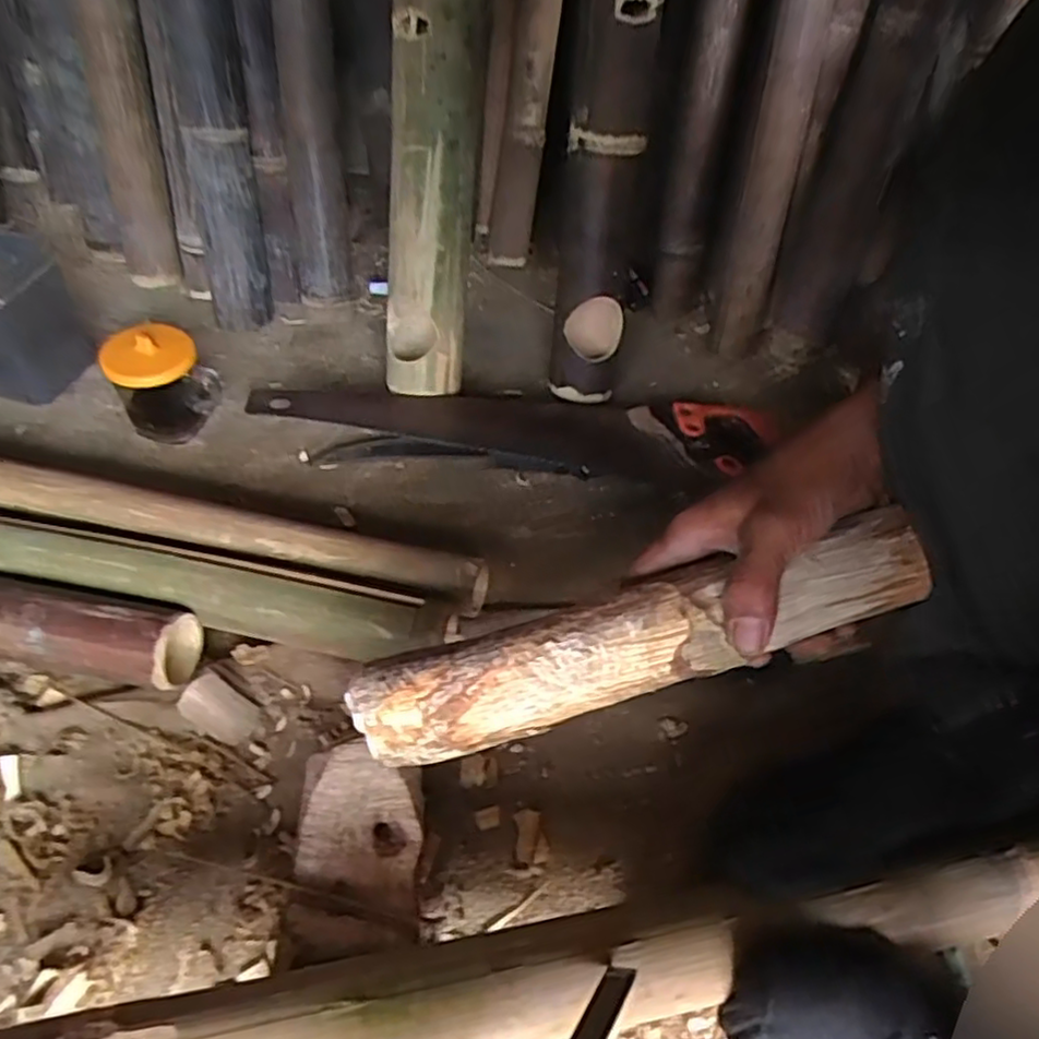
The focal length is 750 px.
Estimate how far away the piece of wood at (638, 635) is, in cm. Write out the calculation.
Edge pixels: (355, 729), (925, 555)
Physical size ≈ 32.4 cm
Size in the image = sqrt((925 - 355)^2 + (729 - 555)^2) = 596 px
Depth = focal length * physical size / size in the image = 750 * 32.4 / 596 = 40.8 cm
